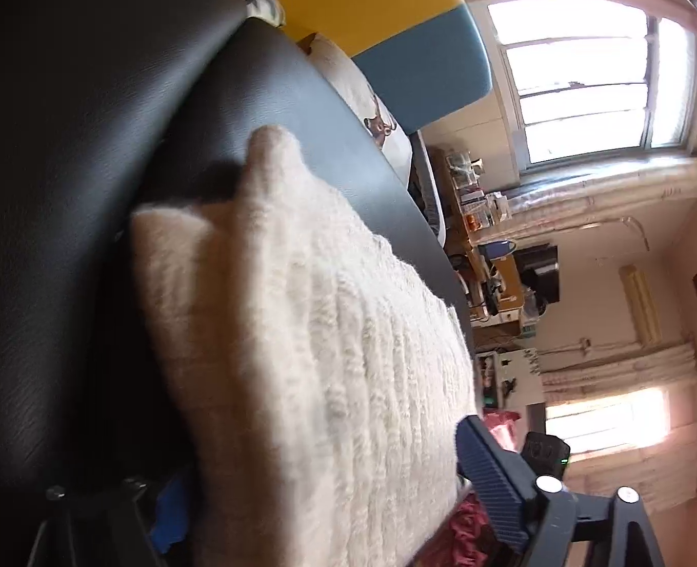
Input: The spot at pixel (394,546) or the spot at pixel (263,69): which one is farther away from the camera?
Output: It's the spot at pixel (263,69).
Input: The spot at pixel (318,420) or the spot at pixel (240,124): which one is farther away from the camera?
Output: It's the spot at pixel (240,124).
Input: The spot at pixel (354,422) or the spot at pixel (497,355): which one is farther away from the camera?
Output: It's the spot at pixel (497,355).
Input: Distance of the spot at pixel (566,439) from the lens in centimeters?
Output: About 222.1 centimetres.
Input: What's the 3D distance the spot at pixel (318,420) to the spot at pixel (263,69) in centimeters?
Output: It's about 28.5 centimetres.
